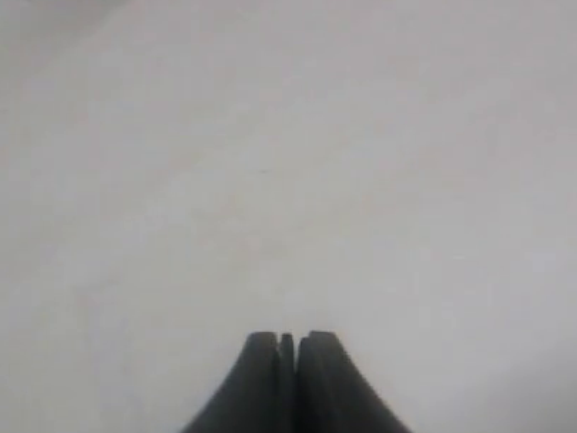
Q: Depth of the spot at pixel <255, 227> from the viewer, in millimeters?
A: 309 millimeters.
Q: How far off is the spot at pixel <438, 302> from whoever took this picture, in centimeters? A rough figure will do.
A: 27 centimeters.
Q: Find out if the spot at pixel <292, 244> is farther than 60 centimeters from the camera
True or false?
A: False.
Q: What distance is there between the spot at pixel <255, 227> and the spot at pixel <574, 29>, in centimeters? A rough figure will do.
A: 15 centimeters.
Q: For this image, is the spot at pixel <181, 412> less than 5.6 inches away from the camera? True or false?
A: False.
